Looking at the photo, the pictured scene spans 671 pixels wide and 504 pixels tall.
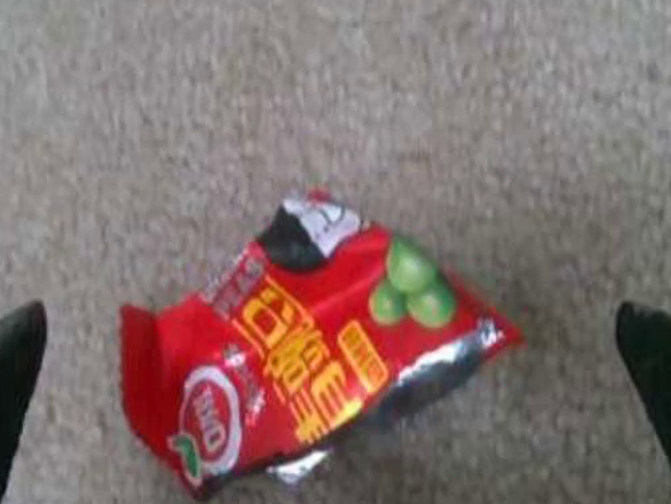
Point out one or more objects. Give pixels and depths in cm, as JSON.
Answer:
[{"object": "red packet", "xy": [310, 342], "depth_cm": 13.0}]

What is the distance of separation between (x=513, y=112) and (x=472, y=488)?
59 millimetres

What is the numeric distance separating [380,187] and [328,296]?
0.068ft

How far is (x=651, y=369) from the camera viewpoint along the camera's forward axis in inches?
4.48

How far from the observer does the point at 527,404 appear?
132mm

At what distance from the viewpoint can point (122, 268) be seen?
0.446 feet

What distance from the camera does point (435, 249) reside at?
0.14 m

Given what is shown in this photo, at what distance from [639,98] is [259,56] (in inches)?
3.13

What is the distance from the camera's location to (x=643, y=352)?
116 mm

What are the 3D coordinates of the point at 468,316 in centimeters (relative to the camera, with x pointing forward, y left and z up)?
(12.9, -2.5, -1.0)

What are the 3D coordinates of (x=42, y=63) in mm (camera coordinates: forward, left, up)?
(145, 67, 32)

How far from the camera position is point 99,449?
0.13 m

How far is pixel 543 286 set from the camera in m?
0.14

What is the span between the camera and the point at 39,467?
0.422ft

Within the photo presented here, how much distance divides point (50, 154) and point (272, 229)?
0.169ft
